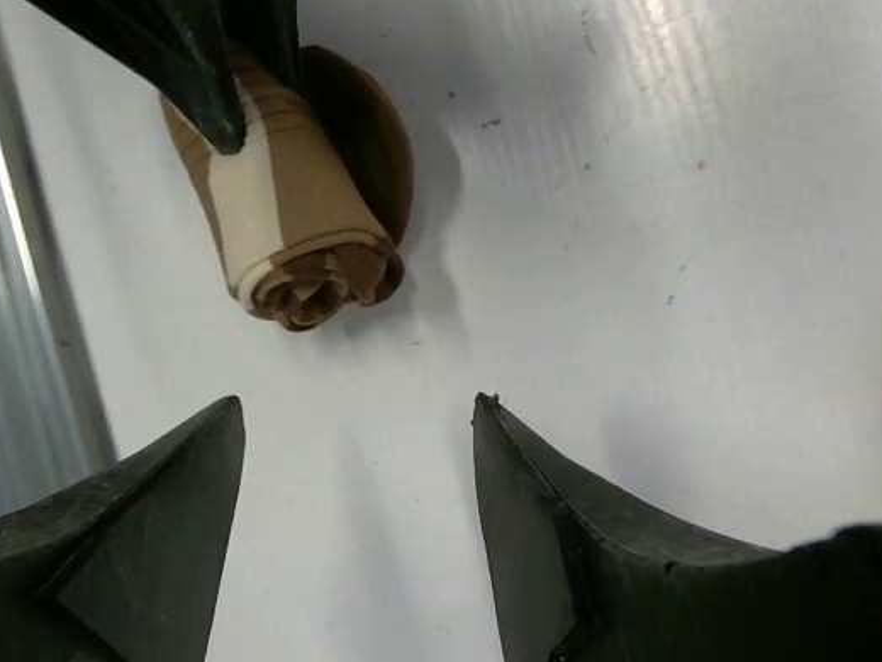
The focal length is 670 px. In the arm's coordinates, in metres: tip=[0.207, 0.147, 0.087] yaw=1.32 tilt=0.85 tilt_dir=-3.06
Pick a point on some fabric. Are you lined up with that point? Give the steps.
Fabric: pixel (306, 250)
Where the gripper would land, going straight down: (448, 369)
Offset right in the picture: about -0.026 m
Offset up in the picture: about 0.038 m
Picture right, in the arm's axes = (cos(yaw), sin(yaw)) = (cos(1.32), sin(1.32)) = (0.248, 0.969)
Picture up, in the arm's axes = (-sin(yaw), cos(yaw)) = (-0.969, 0.248)
Move = offset right * picture right + offset up * picture up = -0.026 * (0.248, 0.969) + 0.038 * (-0.969, 0.248) = (-0.043, -0.016) m
Target = tip + move = (0.207, 0.147) + (-0.043, -0.016) = (0.164, 0.131) m
Length of the move = sqrt((-0.043)^2 + (-0.016)^2) = 0.046 m
Lined up (within 0.02 m)? 0.046 >= 0.02, so no
